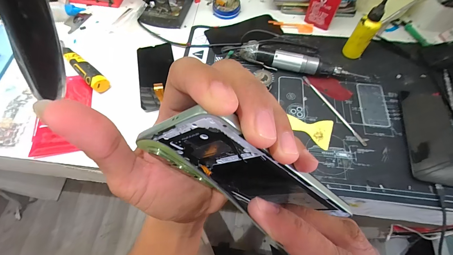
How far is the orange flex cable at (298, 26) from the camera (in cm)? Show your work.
Edge pixels: (268, 23), (313, 27)
Real span across the line of sight ≈ 9.7 cm
Apparent span = √((313 - 268)² + (27 - 23)²) = 45 px
Focal length ≈ 230 px
Distance = focal length · real span / apparent span = 230 · 9.7 / 45 = 49.6 cm
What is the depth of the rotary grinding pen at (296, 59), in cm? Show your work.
Edge pixels: (242, 45), (369, 79)
Real span across the line of sight ≈ 24.2 cm
Apparent span = √((369 - 242)² + (79 - 45)²) = 131 px
Distance = focal length · real span / apparent span = 230 · 24.2 / 131 = 42.5 cm
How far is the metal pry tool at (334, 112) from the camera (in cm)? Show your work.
Edge pixels: (303, 76), (366, 146)
Real span across the line of sight ≈ 16.3 cm
Apparent span = √((366 - 303)² + (146 - 76)²) = 94 px
Distance = focal length · real span / apparent span = 230 · 16.3 / 94 = 39.9 cm
